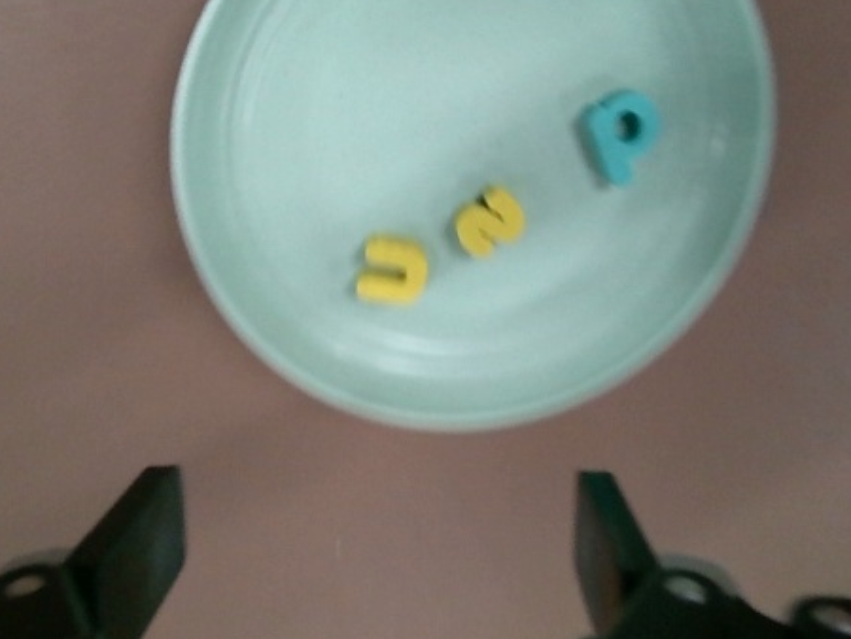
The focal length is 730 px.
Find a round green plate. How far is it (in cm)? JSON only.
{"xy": [297, 55], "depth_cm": 24.0}
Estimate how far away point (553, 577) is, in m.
0.348
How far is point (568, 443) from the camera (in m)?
0.320
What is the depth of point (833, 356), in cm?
32.6
